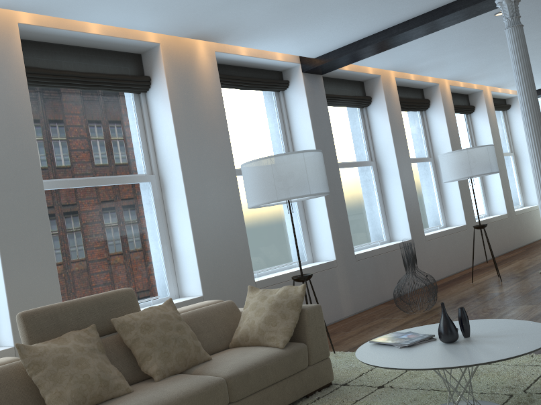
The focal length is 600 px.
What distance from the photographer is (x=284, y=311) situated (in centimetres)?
404

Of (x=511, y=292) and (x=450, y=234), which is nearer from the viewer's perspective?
(x=511, y=292)

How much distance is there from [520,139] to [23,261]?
11.2m

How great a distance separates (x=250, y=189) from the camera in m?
4.81

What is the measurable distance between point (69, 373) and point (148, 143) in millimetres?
2839

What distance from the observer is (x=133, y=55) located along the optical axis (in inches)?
217

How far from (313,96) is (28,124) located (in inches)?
143

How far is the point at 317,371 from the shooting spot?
4.03 metres

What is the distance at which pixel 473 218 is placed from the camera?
989 centimetres

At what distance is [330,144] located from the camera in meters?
7.17

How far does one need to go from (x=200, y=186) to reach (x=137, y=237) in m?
0.74

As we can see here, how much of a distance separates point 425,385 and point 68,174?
3.20 meters

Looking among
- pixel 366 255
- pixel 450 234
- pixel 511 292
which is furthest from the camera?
pixel 450 234

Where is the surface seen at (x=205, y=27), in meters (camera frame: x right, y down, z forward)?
(-0.57, -1.54, 5.19)

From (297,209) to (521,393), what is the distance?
13.0 feet

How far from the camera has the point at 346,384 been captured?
13.5 feet

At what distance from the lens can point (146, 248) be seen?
17.5 ft

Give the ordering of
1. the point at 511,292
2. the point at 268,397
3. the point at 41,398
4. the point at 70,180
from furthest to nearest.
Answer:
1. the point at 511,292
2. the point at 70,180
3. the point at 268,397
4. the point at 41,398

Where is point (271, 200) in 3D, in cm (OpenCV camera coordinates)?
(1, -1, 468)

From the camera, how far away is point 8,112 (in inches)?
166

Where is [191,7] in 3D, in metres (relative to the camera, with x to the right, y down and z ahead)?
(-0.63, -1.55, 4.70)

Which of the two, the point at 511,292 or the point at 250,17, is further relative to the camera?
the point at 511,292

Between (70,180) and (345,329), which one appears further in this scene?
(345,329)
